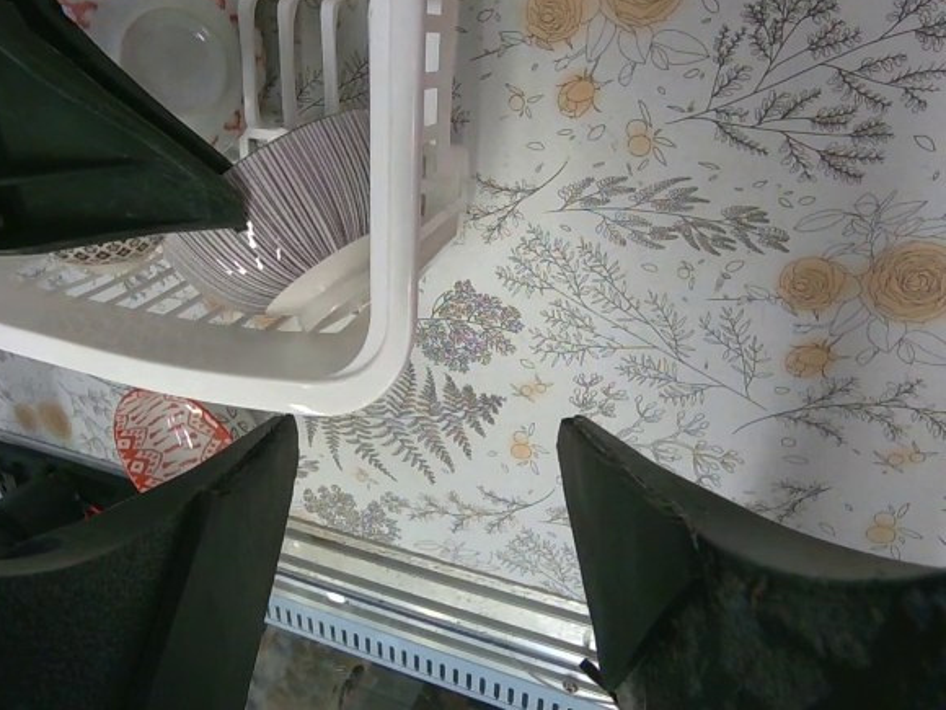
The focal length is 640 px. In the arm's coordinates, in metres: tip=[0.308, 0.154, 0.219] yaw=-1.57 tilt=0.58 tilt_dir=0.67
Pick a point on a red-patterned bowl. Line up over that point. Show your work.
Red-patterned bowl: pixel (165, 433)
Where the gripper would land: (587, 204)
Offset right in the picture ≈ -0.291 m
Offset up in the picture ≈ -0.195 m
Picture right, in the arm's axes = (cos(yaw), sin(yaw)) = (cos(-1.57), sin(-1.57)) = (0.001, -1.000)
Picture up, in the arm's axes = (-sin(yaw), cos(yaw)) = (1.000, 0.001)
Move = offset right × picture right + offset up × picture up = -0.291 × (0.001, -1.000) + (-0.195) × (1.000, 0.001) = (-0.195, 0.291) m
Goal = tip + move = (0.308, 0.154) + (-0.195, 0.291) = (0.113, 0.445) m
Length of the move = √((-0.195)² + 0.291²) = 0.350 m
Lined up before moving (within 0.02 m)? 0.350 ≥ 0.02, so no
